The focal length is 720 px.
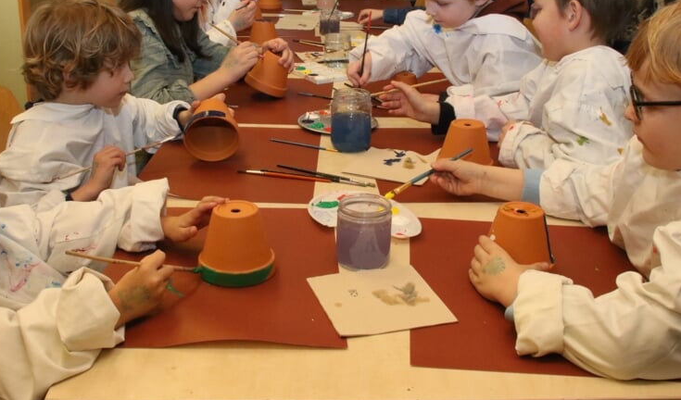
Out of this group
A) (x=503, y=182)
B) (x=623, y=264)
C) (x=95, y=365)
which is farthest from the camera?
(x=503, y=182)

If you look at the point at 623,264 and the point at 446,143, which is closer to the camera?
the point at 623,264

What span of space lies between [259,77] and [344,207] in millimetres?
1089

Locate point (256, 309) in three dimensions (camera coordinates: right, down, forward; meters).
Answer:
(-0.13, 0.16, 1.07)

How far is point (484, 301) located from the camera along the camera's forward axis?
1.12 meters

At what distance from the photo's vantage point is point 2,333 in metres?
0.96

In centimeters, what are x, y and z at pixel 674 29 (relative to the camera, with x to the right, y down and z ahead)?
(50, -26, 111)

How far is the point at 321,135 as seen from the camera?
1.88m

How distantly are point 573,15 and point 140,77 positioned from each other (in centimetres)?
124

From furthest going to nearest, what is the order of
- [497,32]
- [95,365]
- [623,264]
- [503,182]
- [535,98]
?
[497,32] > [535,98] > [503,182] > [623,264] > [95,365]

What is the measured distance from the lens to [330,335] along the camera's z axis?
102 centimetres

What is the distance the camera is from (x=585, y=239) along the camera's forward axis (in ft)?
4.43

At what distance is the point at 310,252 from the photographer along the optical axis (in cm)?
125

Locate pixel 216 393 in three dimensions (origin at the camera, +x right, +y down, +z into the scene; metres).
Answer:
(-0.16, 0.24, 0.90)

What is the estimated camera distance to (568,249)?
1.31 metres

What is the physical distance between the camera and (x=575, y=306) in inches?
40.4

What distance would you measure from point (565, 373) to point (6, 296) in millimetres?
890

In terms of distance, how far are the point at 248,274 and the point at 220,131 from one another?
2.04 feet

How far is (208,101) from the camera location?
5.50 ft

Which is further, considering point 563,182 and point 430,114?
point 430,114

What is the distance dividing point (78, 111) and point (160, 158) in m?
0.23

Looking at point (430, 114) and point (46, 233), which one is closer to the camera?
point (46, 233)

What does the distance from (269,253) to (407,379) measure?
33 cm
